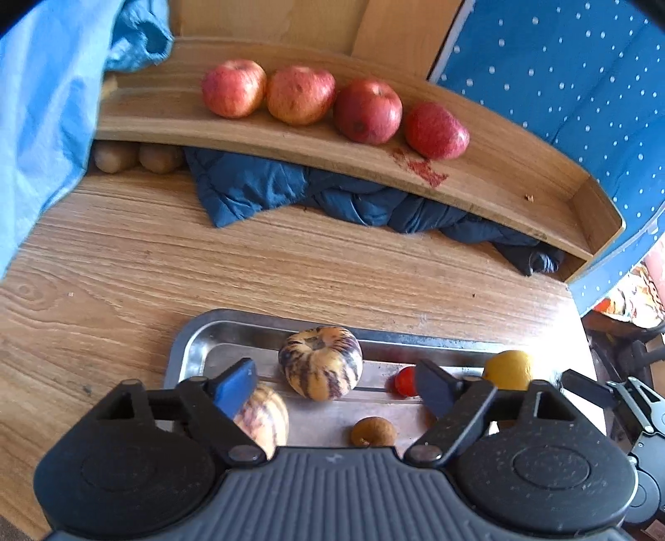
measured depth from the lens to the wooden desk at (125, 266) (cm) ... 21.6
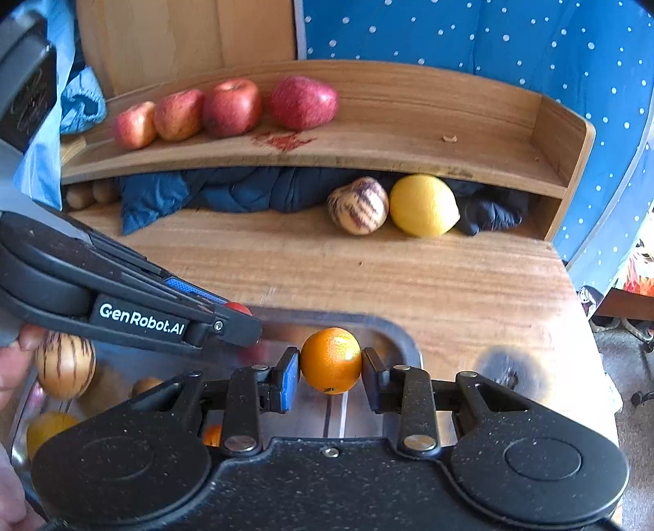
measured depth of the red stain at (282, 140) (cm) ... 26.6
